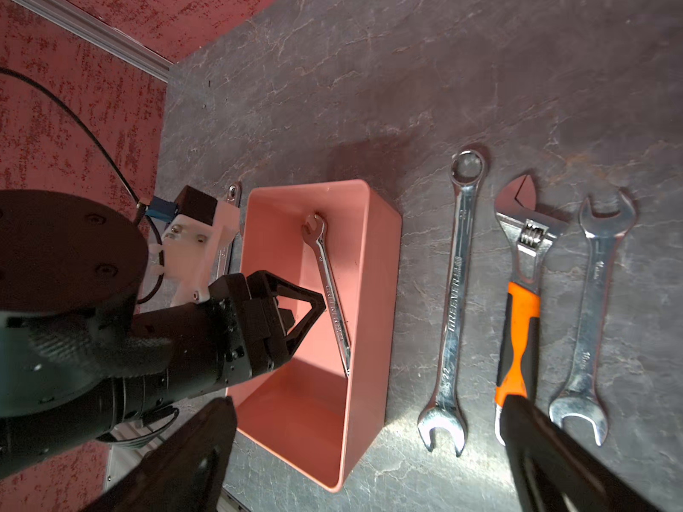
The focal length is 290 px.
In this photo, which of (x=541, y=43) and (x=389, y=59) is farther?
(x=389, y=59)

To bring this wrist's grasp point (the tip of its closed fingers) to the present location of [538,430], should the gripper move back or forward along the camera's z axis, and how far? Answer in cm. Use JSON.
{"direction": "back", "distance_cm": 2.0}

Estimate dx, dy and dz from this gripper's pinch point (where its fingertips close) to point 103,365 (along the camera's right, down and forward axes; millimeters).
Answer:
(-108, -6, 35)

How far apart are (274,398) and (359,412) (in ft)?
0.471

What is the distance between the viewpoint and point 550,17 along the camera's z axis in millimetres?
236

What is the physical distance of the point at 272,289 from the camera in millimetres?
233

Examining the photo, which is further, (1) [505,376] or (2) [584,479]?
(1) [505,376]

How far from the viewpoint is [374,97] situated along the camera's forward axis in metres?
0.340

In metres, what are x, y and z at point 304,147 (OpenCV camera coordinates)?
(-0.050, -0.141, 0.403)

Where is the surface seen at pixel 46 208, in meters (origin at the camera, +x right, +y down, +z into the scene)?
(-0.116, -0.017, 0.123)

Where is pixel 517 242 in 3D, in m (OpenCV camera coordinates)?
(0.148, -0.011, 0.230)

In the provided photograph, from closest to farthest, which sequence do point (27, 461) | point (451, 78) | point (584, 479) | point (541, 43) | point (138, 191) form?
point (584, 479) < point (27, 461) < point (541, 43) < point (451, 78) < point (138, 191)

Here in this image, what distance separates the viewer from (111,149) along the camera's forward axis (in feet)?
2.150

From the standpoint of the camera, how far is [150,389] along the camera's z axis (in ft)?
0.568

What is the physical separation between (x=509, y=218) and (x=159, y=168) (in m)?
0.713

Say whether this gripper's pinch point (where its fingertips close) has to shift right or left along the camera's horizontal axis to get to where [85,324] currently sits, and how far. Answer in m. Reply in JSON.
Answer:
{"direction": "left", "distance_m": 0.104}

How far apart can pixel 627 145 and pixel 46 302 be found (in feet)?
1.118

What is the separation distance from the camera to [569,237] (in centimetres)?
21.7

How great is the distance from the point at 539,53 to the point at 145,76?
79.7 centimetres

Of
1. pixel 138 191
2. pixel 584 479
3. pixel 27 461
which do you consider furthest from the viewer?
pixel 138 191

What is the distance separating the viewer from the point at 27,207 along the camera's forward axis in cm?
11.9

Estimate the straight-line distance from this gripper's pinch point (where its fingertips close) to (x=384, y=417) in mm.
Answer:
232

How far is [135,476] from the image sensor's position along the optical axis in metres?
0.067

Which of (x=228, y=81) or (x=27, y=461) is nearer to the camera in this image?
(x=27, y=461)

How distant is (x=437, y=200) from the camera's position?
0.284 meters

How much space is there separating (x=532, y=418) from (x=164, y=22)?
79.3 cm

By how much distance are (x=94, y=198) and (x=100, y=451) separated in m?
0.511
